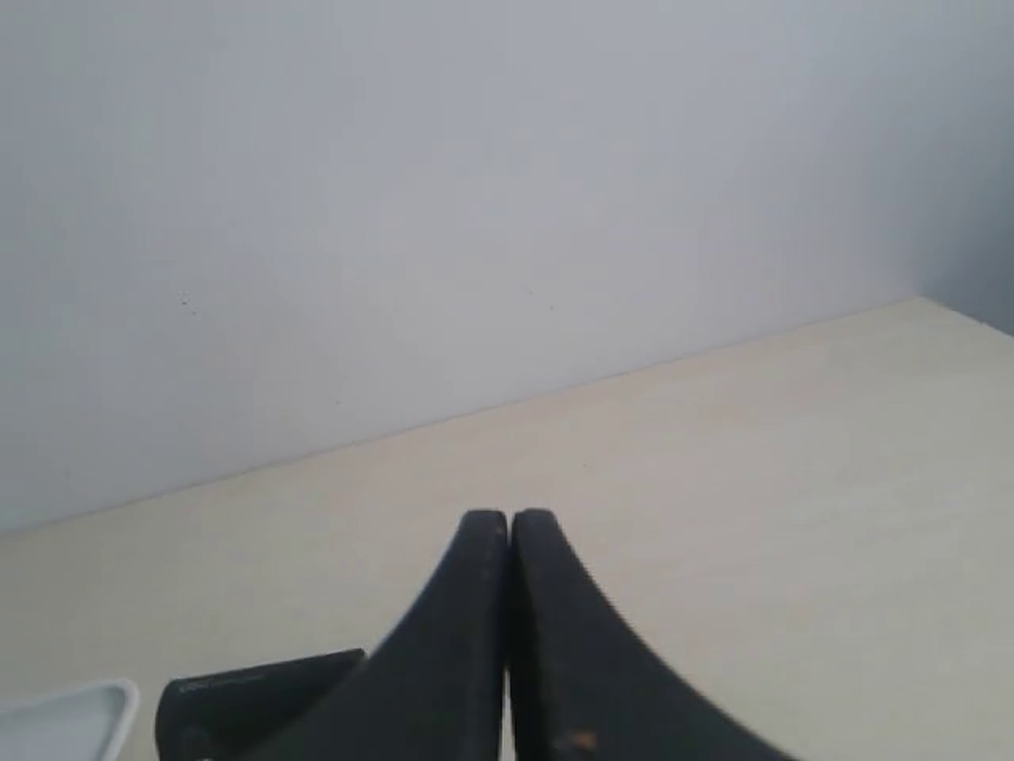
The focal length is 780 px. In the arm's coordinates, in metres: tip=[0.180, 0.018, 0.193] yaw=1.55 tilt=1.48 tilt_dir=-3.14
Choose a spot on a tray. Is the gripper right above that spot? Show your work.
Tray: pixel (64, 722)
Going straight down, the gripper lands: below the image
Offset right in the image ≈ -0.307 m
Offset up in the image ≈ 0.212 m
Image right, in the arm's axes = (cos(yaw), sin(yaw)) = (cos(1.55), sin(1.55)) = (0.021, 1.000)
Image up, in the arm's axes = (-sin(yaw), cos(yaw)) = (-1.000, 0.021)
Move = offset right × image right + offset up × image up = -0.307 × (0.021, 1.000) + 0.212 × (-1.000, 0.021) = (-0.218, -0.303) m
New position = tip + move = (0.180, 0.018) + (-0.218, -0.303) = (-0.038, -0.285) m
Length of the move = √((-0.218)² + (-0.303)²) = 0.373 m
Lined up (within 0.02 m)? 0.373 ≥ 0.02, so no
